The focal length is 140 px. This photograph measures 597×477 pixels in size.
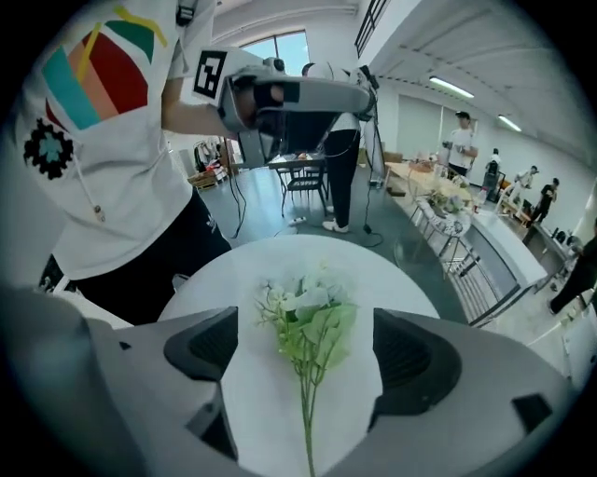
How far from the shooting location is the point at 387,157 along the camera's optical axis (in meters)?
2.986

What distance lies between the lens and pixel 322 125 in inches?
5.11

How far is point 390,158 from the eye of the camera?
117.54 inches

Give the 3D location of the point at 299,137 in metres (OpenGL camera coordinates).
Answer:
(-0.001, 0.123, -0.147)

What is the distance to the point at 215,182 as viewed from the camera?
318.7 cm

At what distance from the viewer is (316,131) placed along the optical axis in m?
0.139

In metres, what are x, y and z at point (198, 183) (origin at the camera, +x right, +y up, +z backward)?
(-2.766, 1.508, -3.176)

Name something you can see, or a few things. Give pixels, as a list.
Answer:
- table (225, 280)
- flowers (308, 321)

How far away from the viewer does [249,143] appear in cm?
13.8

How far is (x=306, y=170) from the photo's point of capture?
5.683ft

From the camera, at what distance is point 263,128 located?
12.6 cm
